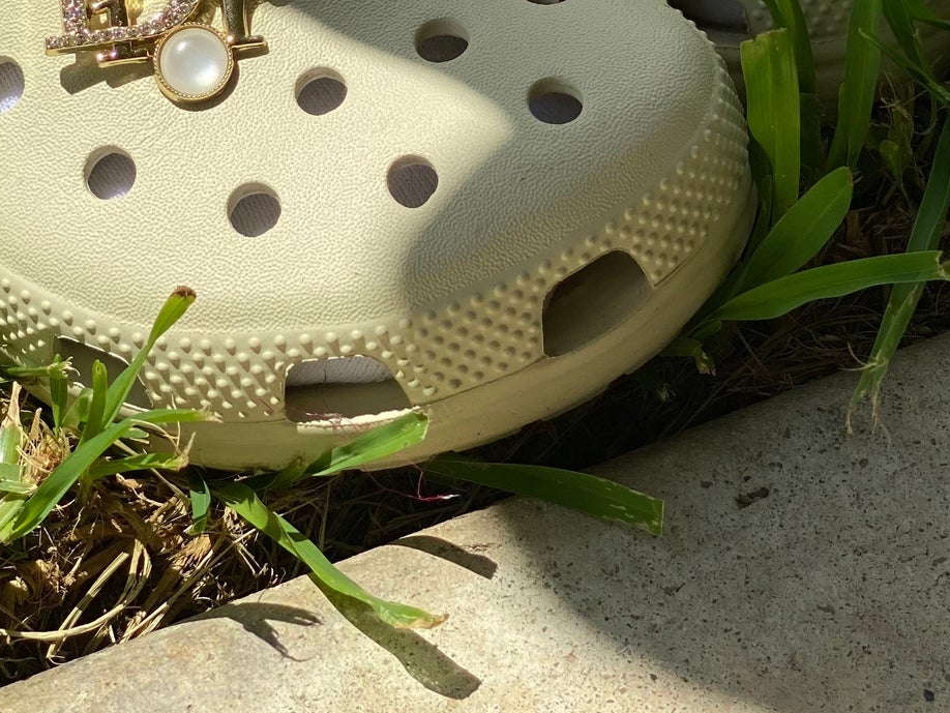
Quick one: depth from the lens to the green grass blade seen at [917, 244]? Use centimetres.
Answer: 44.7 centimetres
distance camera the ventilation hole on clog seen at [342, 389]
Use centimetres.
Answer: 42.4 centimetres
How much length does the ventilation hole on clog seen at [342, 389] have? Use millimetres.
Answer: 17 millimetres
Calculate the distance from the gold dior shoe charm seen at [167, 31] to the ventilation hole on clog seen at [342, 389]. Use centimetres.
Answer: 6.0 centimetres
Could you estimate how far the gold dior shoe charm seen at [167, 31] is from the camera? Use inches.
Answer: 16.9 inches
